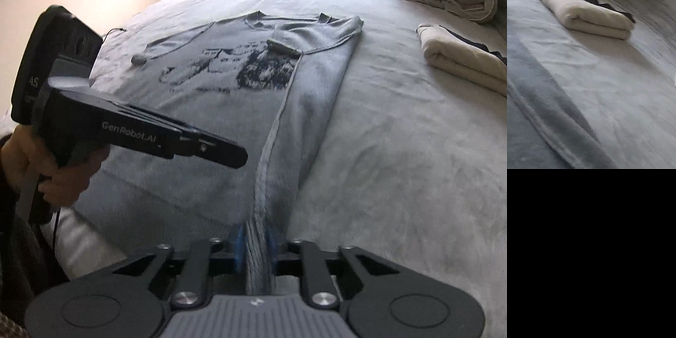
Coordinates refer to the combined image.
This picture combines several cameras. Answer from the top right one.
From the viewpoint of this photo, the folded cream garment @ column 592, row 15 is 451 mm away.
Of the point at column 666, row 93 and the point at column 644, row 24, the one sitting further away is the point at column 644, row 24.
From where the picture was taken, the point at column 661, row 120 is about 336 mm away.
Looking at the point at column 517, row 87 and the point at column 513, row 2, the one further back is the point at column 513, row 2.
